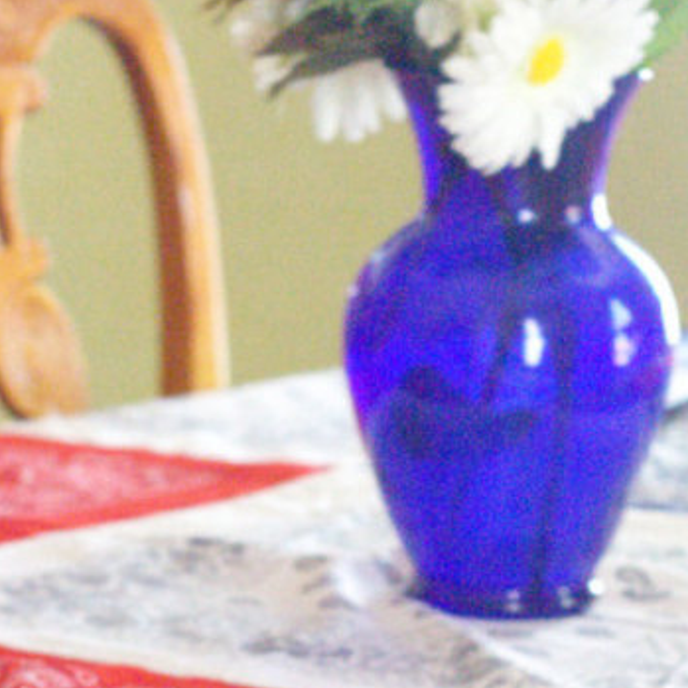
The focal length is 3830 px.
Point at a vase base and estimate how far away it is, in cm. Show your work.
Location: (507, 600)
Opposite edges: (412, 596), (592, 602)
Size in the image = sqrt((592 - 412)**2 + (602 - 596)**2) = 180 px
Real size ~ 7.3 cm
Depth = focal length * real size / size in the image = 3830 * 7.3 / 180 = 155.3 cm
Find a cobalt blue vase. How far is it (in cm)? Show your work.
Location: (507, 371)
Opposite edges: (501, 614), (515, 168)
Size in the image = sqrt((515 - 501)**2 + (614 - 168)**2) = 446 px
Real size ~ 17.8 cm
Depth = focal length * real size / size in the image = 3830 * 17.8 / 446 = 152.9 cm
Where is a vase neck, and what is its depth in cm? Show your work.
Location: (529, 174)
Opposite edges: (418, 152), (606, 172)
Size in the image = sqrt((606 - 418)**2 + (172 - 152)**2) = 189 px
Real size ~ 7.5 cm
Depth = focal length * real size / size in the image = 3830 * 7.5 / 189 = 152.0 cm
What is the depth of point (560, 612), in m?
1.557
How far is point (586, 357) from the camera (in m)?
1.510
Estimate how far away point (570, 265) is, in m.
1.521
